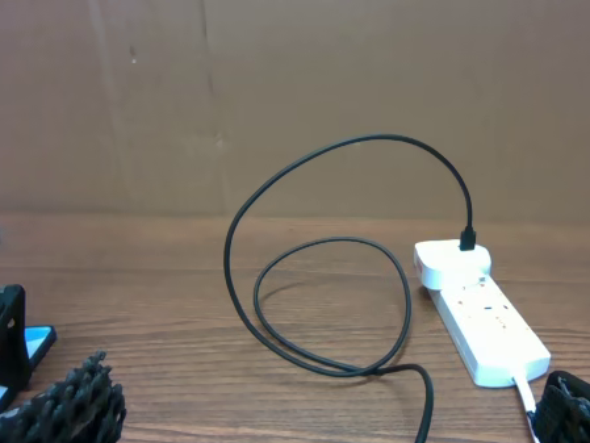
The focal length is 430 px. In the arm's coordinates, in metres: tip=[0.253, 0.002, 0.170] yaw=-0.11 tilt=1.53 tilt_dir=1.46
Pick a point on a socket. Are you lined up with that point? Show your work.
Socket: pixel (485, 326)
Where the gripper would land, going straight down: below the picture
Offset right in the picture ≈ 0.127 m
Offset up in the picture ≈ 0.218 m
Picture right, in the arm's axes = (cos(yaw), sin(yaw)) = (cos(-0.11), sin(-0.11)) = (0.994, -0.110)
Picture up, in the arm's axes = (-sin(yaw), cos(yaw)) = (0.110, 0.994)
Move = offset right · picture right + offset up · picture up = 0.127 · (0.994, -0.110) + 0.218 · (0.110, 0.994) = (0.150, 0.203) m
New position = tip + move = (0.253, 0.002) + (0.150, 0.203) = (0.403, 0.205) m
Length of the move = √(0.150² + 0.203²) = 0.252 m
Lined up (within 0.02 m)? 0.252 ≥ 0.02, so no
